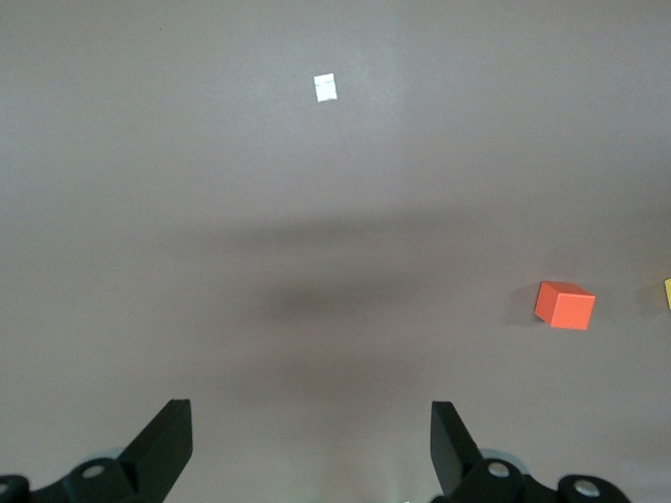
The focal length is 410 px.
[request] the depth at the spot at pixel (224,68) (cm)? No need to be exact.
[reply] Around 49 centimeters.
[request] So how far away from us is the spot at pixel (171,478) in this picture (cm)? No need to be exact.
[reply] Around 13 centimeters.
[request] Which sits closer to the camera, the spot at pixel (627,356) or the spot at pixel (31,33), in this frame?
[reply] The spot at pixel (31,33).
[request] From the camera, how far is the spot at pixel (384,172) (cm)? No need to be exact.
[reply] Around 52 centimeters.
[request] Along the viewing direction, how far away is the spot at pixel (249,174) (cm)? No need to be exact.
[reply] Around 52 centimeters.
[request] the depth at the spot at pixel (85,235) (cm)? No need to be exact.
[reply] Around 53 centimeters.
